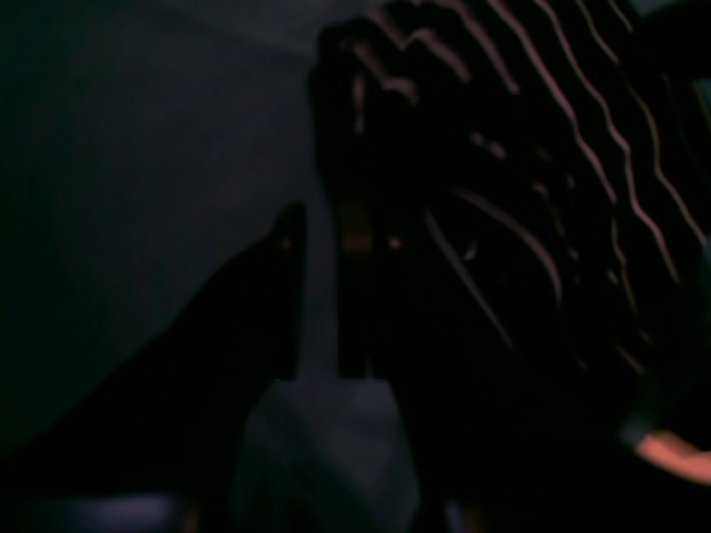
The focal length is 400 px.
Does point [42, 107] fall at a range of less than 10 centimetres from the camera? no
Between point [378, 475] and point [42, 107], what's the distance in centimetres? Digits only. 23.7
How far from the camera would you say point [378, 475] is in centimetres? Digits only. 19.2
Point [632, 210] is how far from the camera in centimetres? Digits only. 28.3
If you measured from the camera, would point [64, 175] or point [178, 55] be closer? point [64, 175]
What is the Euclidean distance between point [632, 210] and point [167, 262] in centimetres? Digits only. 29.6
